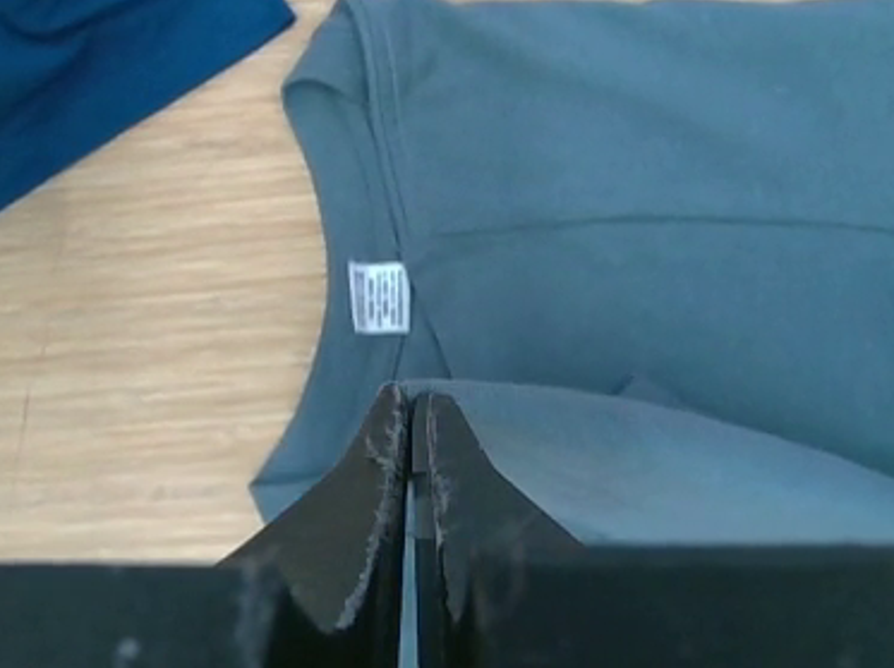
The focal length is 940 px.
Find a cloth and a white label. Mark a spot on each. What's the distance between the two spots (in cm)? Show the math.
Cloth: at (885, 231), depth ≈ 33.7 cm
White label: at (379, 288), depth ≈ 35.9 cm
Difference in the image plane ≈ 18.4 cm
Depth difference = 35.9 − 33.7 = 2.2 cm
Distance = √(difference in the image plane² + depth difference²) = √(18.4² + 2.2²) = 18.5 cm
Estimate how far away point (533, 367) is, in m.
0.347
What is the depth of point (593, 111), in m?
0.360
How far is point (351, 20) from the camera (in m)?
0.357
